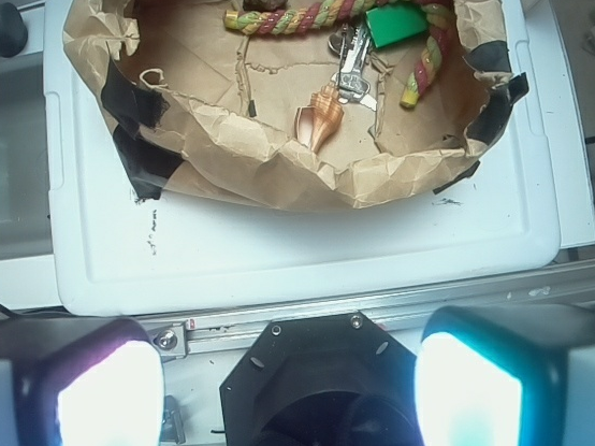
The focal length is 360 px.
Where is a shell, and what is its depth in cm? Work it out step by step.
Position in the image: (319, 121)
Opposite edges: (308, 106), (336, 131)
Size in the image = √((336 − 308)² + (131 − 106)²) = 38 px
Actual size ≈ 2.9 cm
Depth = focal length × actual size ÷ size in the image = 360 × 2.9 ÷ 38 = 27.5 cm
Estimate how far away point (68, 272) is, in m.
0.291
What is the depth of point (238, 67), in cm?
28.6
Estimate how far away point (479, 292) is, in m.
0.285
